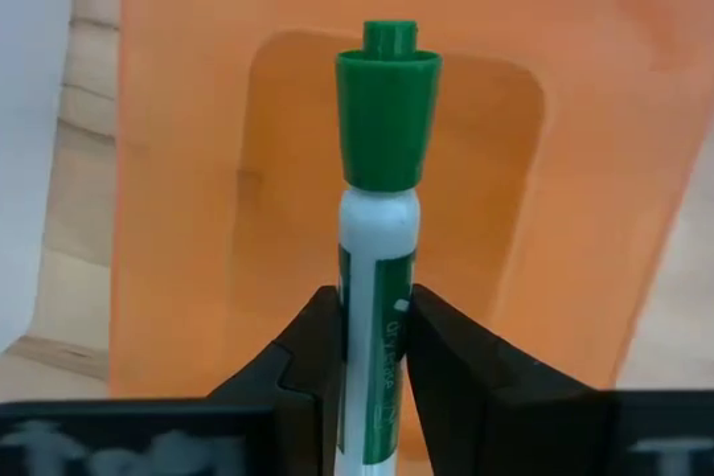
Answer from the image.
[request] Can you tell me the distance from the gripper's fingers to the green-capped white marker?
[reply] I estimate 5.9 centimeters.
